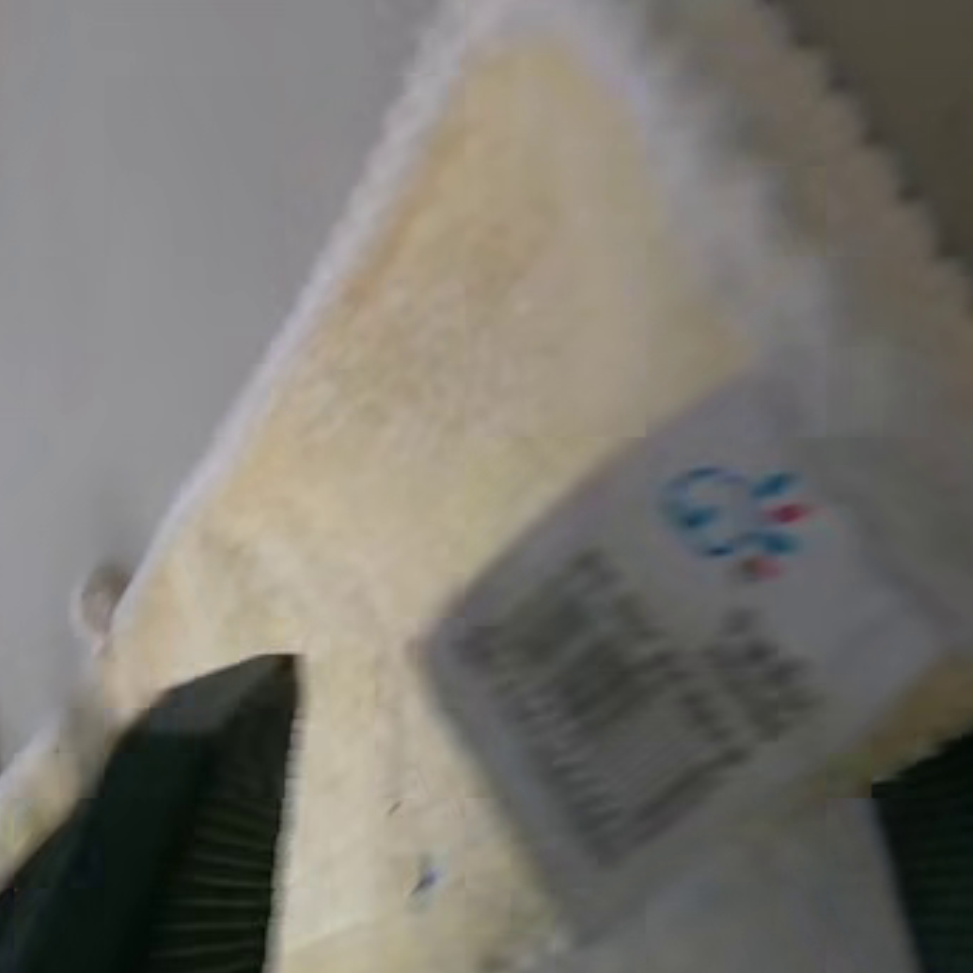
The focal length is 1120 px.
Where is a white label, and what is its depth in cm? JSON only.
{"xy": [695, 635], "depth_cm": 8.5}
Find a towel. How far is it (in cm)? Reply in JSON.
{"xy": [455, 325], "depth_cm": 14.0}
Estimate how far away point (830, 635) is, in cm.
7.9
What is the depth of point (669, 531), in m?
0.087
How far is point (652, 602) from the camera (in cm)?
8.8
